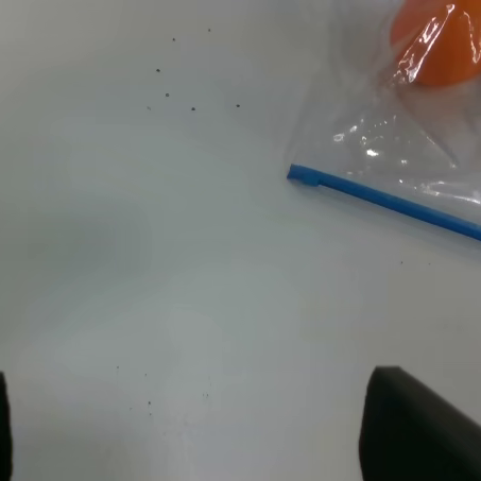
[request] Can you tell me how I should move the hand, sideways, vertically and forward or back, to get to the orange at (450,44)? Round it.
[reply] 20 cm right, 3 cm up, 40 cm forward
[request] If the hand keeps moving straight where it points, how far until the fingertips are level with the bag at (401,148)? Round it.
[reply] 36 cm
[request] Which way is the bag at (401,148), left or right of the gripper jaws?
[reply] right
